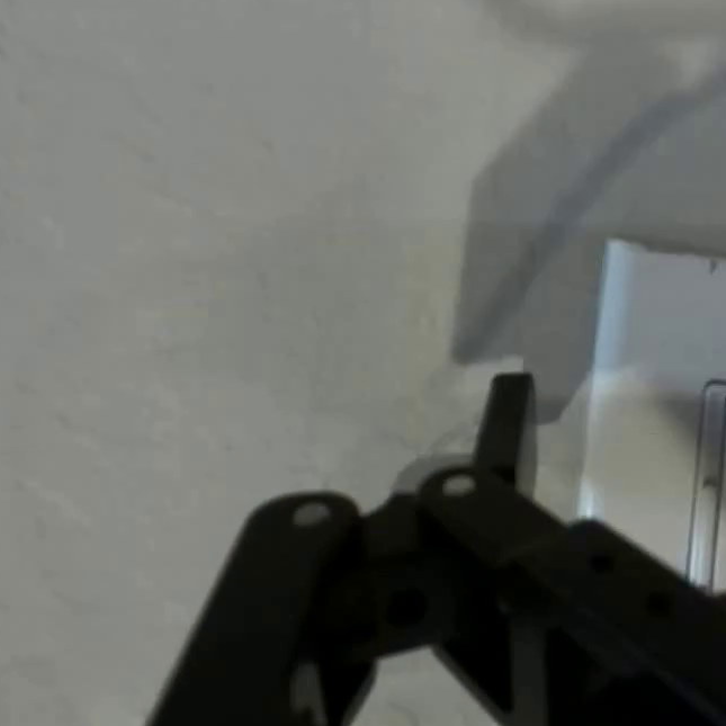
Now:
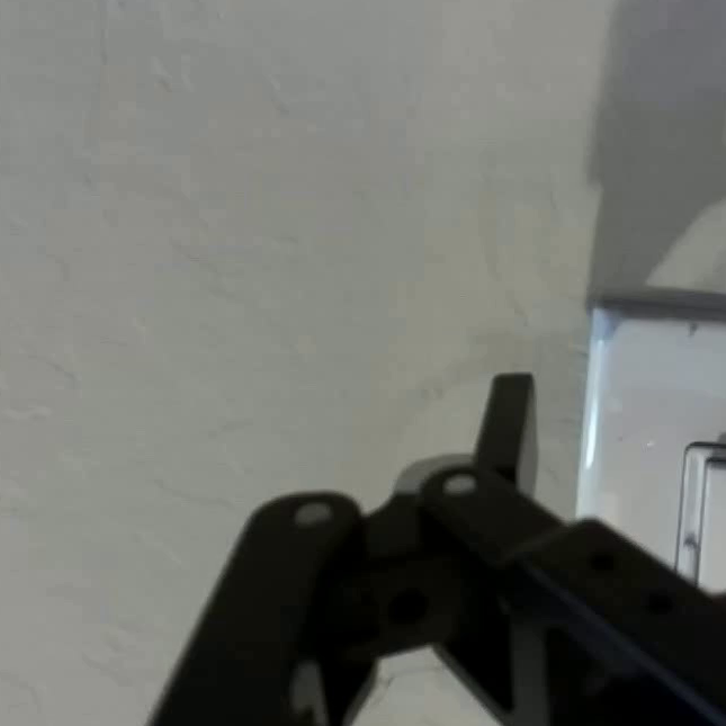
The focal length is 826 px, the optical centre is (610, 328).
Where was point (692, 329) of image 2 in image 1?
[712, 265]
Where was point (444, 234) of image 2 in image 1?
[444, 153]
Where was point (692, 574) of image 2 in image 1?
[711, 519]
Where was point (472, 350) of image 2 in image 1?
[469, 279]
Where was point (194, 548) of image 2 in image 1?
[100, 503]
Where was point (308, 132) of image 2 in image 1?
[293, 28]
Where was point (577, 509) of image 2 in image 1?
[585, 453]
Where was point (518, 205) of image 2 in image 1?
[527, 130]
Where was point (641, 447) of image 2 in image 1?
[657, 385]
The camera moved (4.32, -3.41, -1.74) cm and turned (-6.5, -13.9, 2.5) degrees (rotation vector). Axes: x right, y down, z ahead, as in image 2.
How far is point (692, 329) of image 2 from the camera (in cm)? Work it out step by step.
Same point in image 1: (712, 265)
Lens distortion: small
With the camera's turn undone = (712, 265) rotated by (6.5, 13.9, -2.5) degrees = (924, 153)
Parallax in x = 924 − 692 = 232 px
Pixels from centre = 924 − 610 = 314 px
Depth = (focal length × move right − pixels from centre × move ahead) ÷ parallax = (826 × 4.32 − 314 × (-1.74)) ÷ 232 = (3568.32 − (-546.36)) ÷ 232 = 4114.68 ÷ 232 = 17.7 cm
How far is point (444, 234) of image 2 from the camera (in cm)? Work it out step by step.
Same point in image 1: (444, 153)
Lens distortion: small
With the camera's turn undone = (444, 153) rotated by (6.5, 13.9, -2.5) degrees = (635, 60)
Parallax in x = 635 − 444 = 191 px
Pixels from centre = 635 − 610 = 25 px
Depth = (focal length × move right − pixels from centre × move ahead) ÷ parallax = (826 × 4.32 − 25 × (-1.74)) ÷ 191 = (3568.32 − (-43.5)) ÷ 191 = 3611.82 ÷ 191 = 18.9 cm
